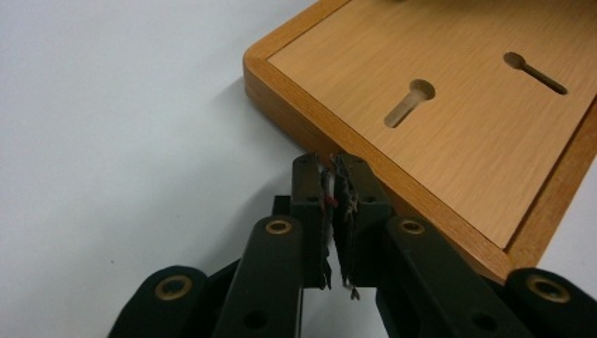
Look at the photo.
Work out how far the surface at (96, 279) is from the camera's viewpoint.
10.1 cm
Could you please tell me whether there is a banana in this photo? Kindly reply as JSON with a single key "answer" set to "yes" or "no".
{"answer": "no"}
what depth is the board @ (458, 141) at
10.8 cm
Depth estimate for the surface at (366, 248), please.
6.7 cm
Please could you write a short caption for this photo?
Robot gripper near a slotted wooden board
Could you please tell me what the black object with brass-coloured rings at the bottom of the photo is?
It is a robotic gripper with two jaws.
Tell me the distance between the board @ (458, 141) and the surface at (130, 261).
12.2 cm
